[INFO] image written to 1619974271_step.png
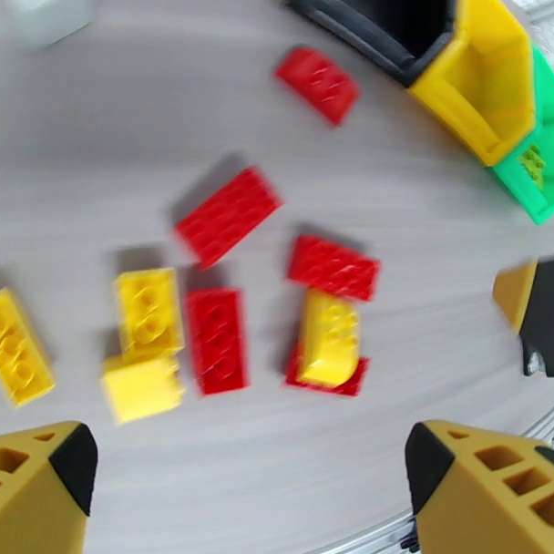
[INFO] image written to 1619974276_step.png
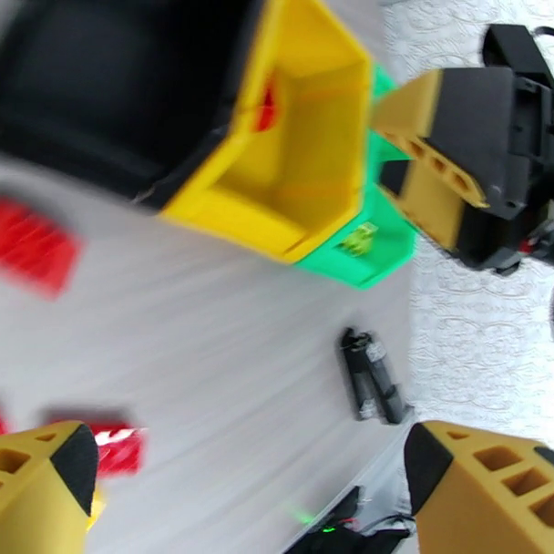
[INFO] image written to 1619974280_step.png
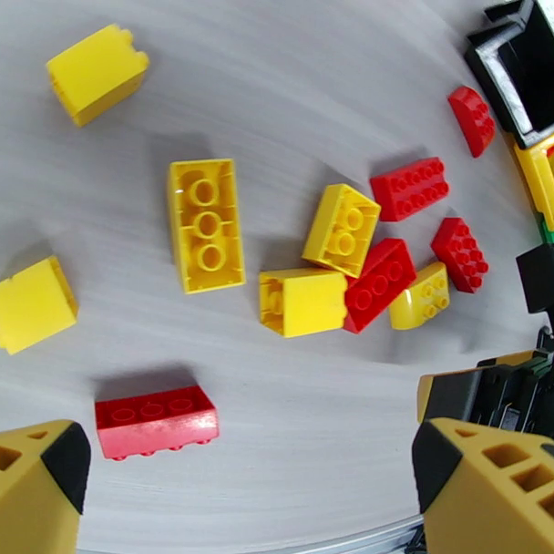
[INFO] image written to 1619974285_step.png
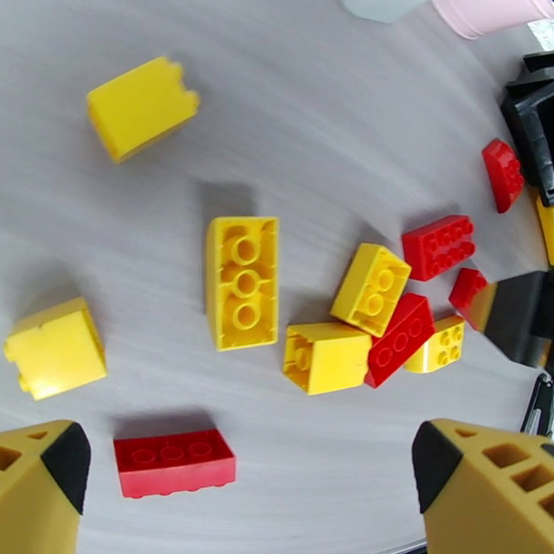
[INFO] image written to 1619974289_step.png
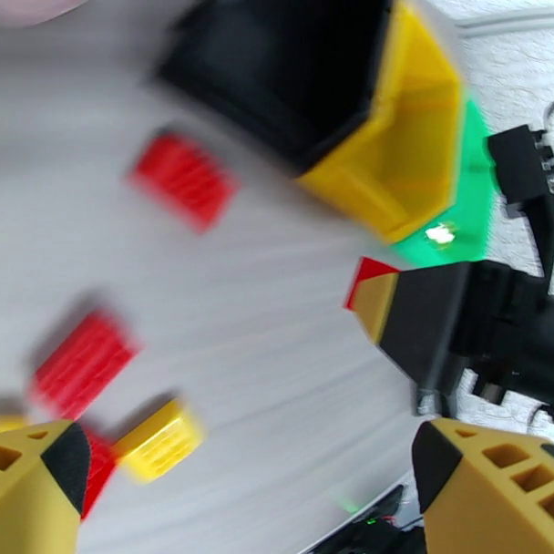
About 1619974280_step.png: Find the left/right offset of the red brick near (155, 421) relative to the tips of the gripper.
left 4.3 cm

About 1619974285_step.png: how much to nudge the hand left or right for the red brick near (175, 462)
left 3.5 cm

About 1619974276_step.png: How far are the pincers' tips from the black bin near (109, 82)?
~21.2 cm

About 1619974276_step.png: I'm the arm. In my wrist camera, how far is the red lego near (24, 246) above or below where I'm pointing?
up 1.7 cm

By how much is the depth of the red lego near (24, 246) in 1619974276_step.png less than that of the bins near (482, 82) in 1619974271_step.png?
15.6 cm

